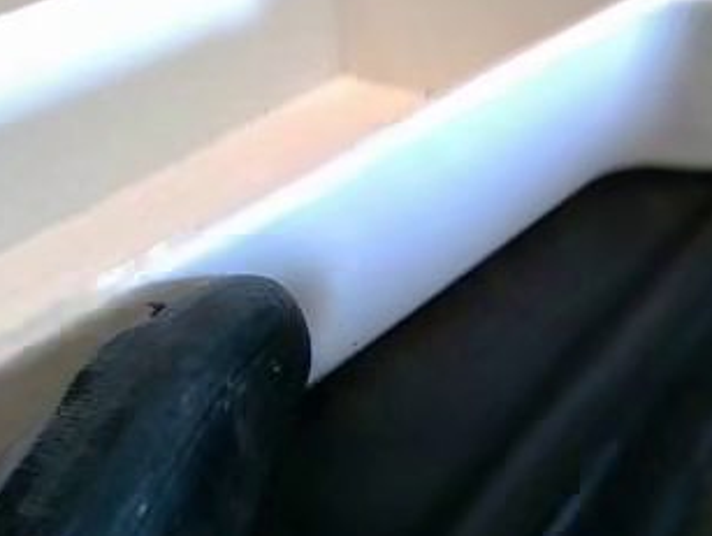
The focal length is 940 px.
Operator: I wonder if the surface at 256,300 is further away from the camera than the surface at 404,230.
Robot: no
Operator: Looking at this photo, is the surface at 601,509 or the surface at 683,5 farther from where the picture was taken?
Robot: the surface at 683,5
Operator: What's the distance from my viewpoint to the surface at 393,451 (m)? A rough figure will do.
Robot: 0.12 meters
Operator: What's the z-distance of the surface at 390,263 from the camera (m)? A rough figure will do.
Robot: 0.13 meters
